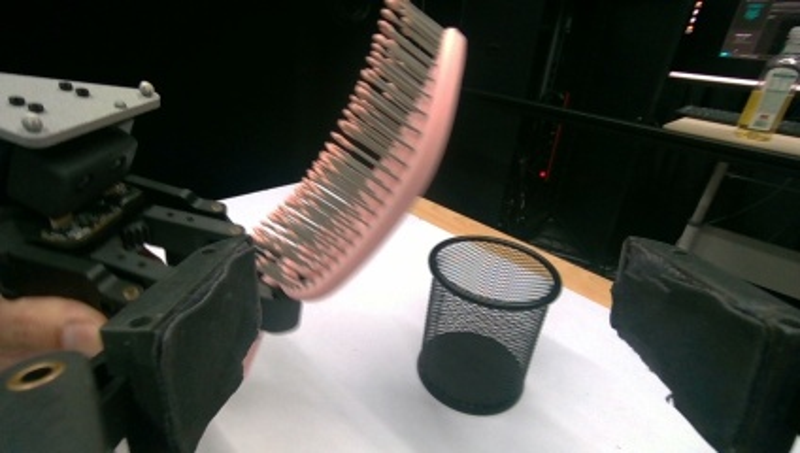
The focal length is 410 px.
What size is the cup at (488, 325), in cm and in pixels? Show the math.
Real size: about 12.5 cm
Edges: (479, 413), (498, 239)
Apparent size = sqrt((498 - 479)^2 + (413 - 239)^2) = 175 px
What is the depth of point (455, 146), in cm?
154.5
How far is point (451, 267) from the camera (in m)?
0.29
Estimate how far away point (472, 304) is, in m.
0.25
